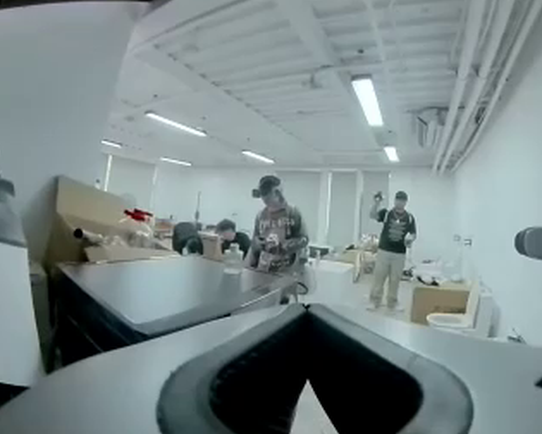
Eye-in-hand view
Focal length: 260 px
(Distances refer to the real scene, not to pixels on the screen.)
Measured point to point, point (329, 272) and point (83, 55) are 11.4ft apart.
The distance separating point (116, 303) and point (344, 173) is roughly 15.1ft.
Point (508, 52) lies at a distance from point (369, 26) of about 3.6ft.
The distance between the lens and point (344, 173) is 15.3ft.
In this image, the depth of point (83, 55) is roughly 4.2ft.
